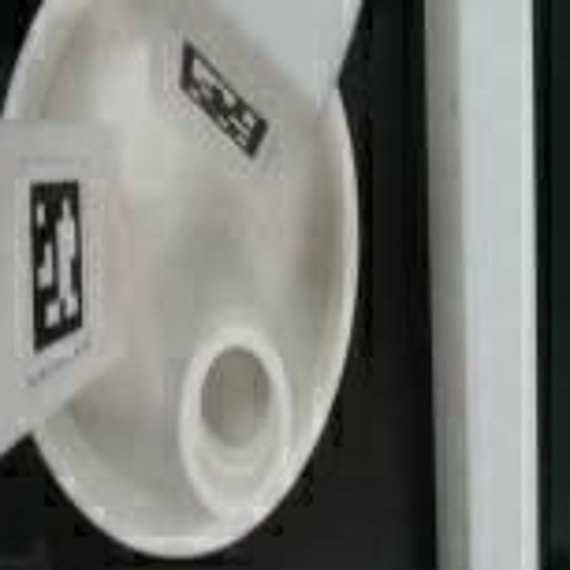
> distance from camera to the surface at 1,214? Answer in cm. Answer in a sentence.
I'd estimate 11.0cm.
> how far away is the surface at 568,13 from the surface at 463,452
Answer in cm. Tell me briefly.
Approximately 8.9cm.
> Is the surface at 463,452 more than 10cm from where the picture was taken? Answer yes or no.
yes
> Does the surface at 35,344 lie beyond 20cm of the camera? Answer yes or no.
no
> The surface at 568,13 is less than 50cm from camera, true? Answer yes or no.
yes
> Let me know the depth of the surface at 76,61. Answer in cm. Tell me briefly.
Approximately 17.7cm.
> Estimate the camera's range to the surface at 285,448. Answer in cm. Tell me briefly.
Close to 17.4cm.
